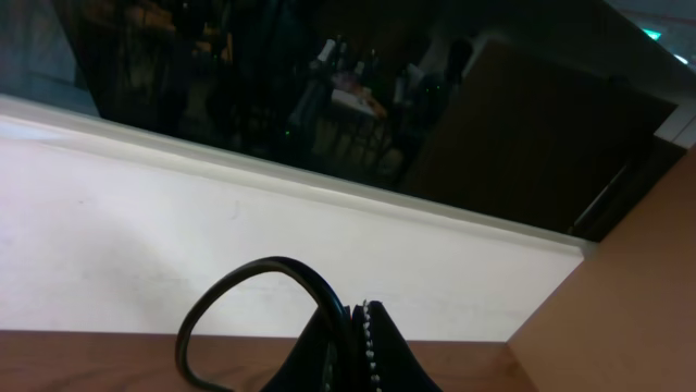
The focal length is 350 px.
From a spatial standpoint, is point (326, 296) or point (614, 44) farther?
point (614, 44)

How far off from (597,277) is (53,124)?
113.6 cm

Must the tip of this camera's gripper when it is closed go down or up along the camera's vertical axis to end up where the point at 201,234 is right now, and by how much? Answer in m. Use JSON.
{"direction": "down", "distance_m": 0.027}

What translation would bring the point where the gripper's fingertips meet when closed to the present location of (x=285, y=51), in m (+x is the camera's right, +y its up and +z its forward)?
(-0.093, 0.241, 0.411)

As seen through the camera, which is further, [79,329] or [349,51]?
[79,329]

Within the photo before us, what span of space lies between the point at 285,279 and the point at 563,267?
29.02 inches

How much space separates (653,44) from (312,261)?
0.78 m

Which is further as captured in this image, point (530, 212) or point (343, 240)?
point (530, 212)

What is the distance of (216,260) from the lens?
0.60m

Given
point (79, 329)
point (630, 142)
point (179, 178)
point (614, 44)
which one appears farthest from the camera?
point (630, 142)

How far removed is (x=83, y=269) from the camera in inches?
21.16

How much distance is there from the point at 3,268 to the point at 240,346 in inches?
15.60

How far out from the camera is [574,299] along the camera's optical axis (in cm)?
92.9

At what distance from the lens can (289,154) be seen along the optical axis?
0.59 meters

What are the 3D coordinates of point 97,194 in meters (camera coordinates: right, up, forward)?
(-0.348, 0.003, 0.481)

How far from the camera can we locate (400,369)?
2.41 inches

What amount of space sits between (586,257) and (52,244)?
1.14 metres

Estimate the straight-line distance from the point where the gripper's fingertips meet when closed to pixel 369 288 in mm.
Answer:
676

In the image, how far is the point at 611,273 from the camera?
86.5 cm

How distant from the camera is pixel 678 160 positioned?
796 millimetres

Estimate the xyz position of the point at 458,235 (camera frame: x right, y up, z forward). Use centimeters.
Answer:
(22.5, -8.2, 73.8)

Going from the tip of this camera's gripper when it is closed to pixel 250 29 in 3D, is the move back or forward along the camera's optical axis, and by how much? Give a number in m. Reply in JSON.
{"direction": "forward", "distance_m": 0.383}

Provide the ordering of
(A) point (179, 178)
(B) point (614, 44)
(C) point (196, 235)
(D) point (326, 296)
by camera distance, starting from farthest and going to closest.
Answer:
(B) point (614, 44), (C) point (196, 235), (A) point (179, 178), (D) point (326, 296)

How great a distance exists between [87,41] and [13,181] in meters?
0.20

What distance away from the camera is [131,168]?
475mm

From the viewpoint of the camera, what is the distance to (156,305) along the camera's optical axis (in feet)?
2.02

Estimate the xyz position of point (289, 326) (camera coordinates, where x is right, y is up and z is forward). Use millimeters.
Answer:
(-129, -275, 749)
